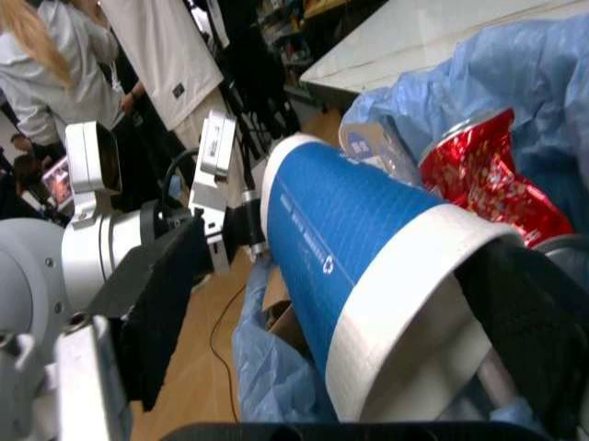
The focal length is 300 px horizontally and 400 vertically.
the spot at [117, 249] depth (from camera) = 235 mm
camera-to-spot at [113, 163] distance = 262 mm
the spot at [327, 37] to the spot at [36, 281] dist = 2042 mm
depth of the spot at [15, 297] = 200 mm
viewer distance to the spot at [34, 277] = 210 mm
